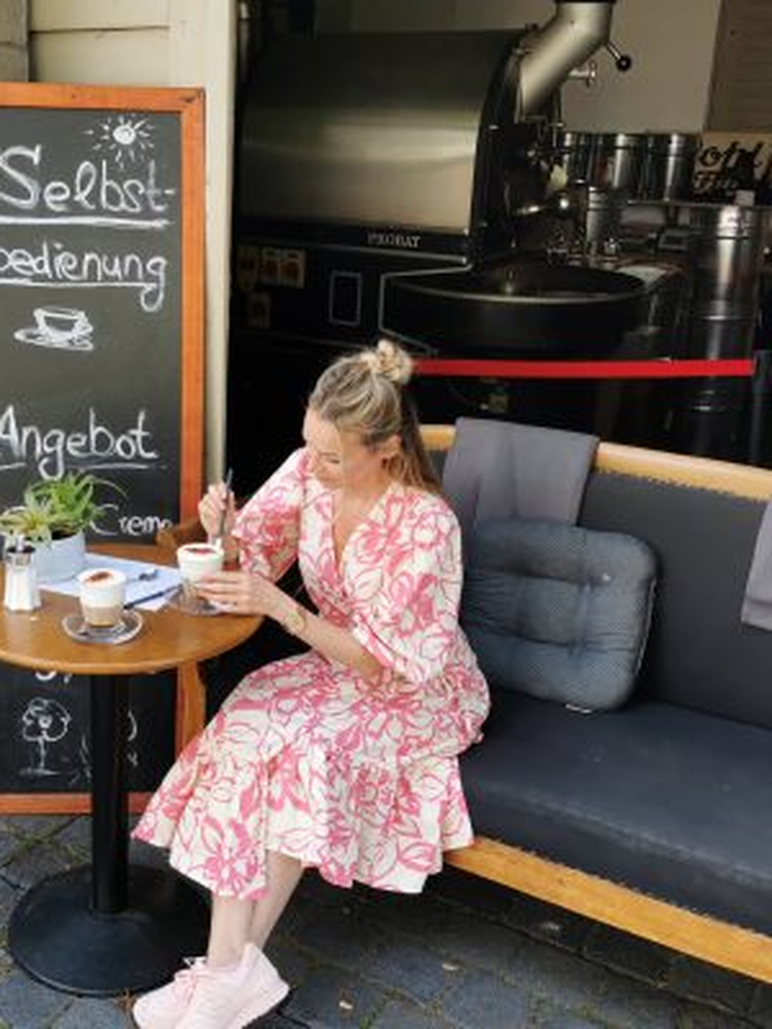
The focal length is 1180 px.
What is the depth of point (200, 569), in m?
2.55
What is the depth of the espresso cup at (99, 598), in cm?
247.9
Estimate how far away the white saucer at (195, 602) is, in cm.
266.9
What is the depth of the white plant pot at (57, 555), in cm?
277.6
